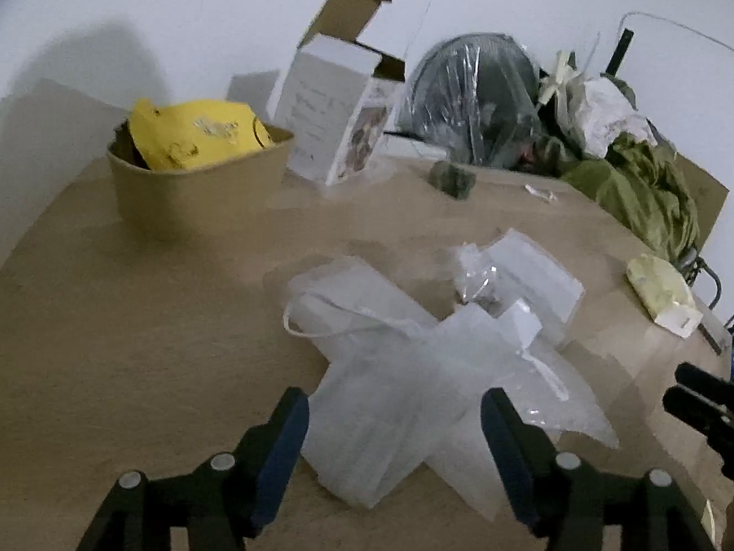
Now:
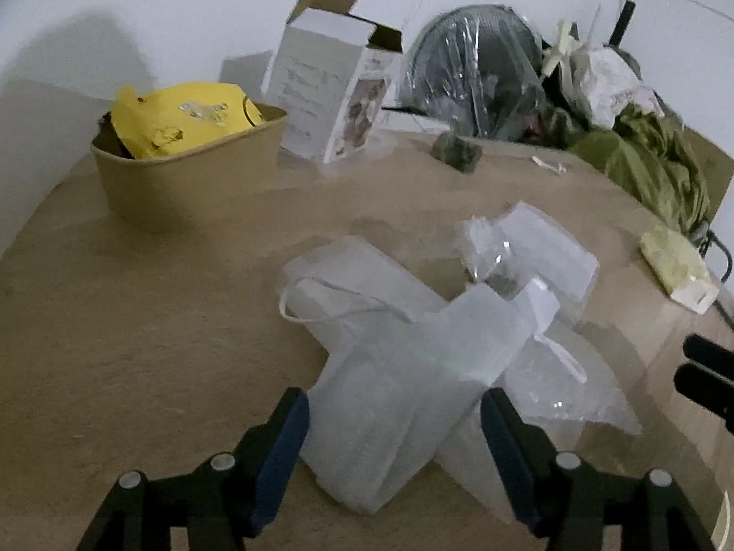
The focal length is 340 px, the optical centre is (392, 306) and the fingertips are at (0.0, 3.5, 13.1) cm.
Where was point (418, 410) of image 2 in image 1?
[413, 416]
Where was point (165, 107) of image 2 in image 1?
[180, 121]
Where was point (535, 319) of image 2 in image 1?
[519, 338]
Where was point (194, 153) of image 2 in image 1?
[208, 168]
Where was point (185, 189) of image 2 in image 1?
[197, 202]
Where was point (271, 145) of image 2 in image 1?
[278, 165]
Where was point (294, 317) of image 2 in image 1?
[298, 332]
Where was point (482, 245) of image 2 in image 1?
[472, 269]
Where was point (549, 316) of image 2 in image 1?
[531, 336]
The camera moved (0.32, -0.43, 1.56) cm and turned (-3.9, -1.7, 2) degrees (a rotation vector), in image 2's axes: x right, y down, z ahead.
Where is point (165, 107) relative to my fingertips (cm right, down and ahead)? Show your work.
Same point in image 1: (180, 121)
Lens distortion: too large to triangulate
Depth ≈ 17.1 cm
Right of the camera ≈ -16.3 cm
Down from the camera ≈ -14.3 cm
From the fingertips = (right, down, depth) - fingertips = (-16.3, -14.3, 17.1) - (0.0, 3.5, 13.1) = (-16.3, -17.8, 4.0) cm
Would closing now pinch that exact spot? no
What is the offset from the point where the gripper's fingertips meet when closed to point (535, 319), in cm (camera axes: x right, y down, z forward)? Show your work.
Same point in image 1: (519, 338)
Lens distortion: too large to triangulate
Depth ≈ 14.8 cm
Right of the camera ≈ 6.7 cm
Down from the camera ≈ 0.6 cm
From the fingertips = (right, down, depth) - fingertips = (6.7, 0.6, 14.8) - (0.0, 3.5, 13.1) = (6.7, -2.9, 1.7) cm
Would closing now pinch that exact spot? no
